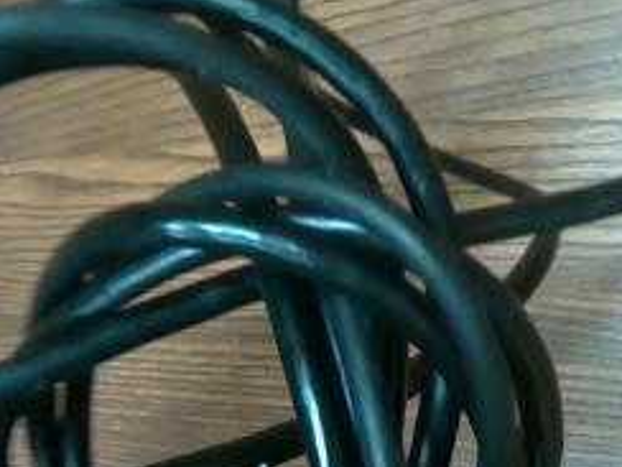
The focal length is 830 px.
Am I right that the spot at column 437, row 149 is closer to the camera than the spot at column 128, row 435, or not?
Yes

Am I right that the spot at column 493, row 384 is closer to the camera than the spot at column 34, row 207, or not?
Yes

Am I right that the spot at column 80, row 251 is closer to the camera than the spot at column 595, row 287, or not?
Yes

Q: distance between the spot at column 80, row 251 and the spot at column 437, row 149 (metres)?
0.226 m

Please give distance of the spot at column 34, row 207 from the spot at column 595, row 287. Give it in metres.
0.262 m

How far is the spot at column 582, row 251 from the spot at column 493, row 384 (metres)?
0.209 m

